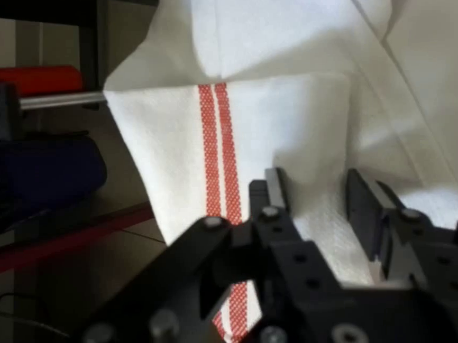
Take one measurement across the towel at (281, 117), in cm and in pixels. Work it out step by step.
Physical size: about 13.0 cm
Edge pixels: (137, 166), (402, 78)
Apparent size = sqrt((402 - 137)^2 + (166 - 78)^2) = 279 px
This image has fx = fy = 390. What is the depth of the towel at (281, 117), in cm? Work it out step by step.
Distance = focal length * physical size / apparent size = 390 * 13.0 / 279 = 18.2 cm
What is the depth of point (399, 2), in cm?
15.2
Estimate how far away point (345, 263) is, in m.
0.168
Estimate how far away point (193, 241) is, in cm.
11.2
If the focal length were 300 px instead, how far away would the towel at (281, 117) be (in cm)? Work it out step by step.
Distance = focal length * physical size / apparent size = 300 * 13.0 / 279 = 14.0 cm
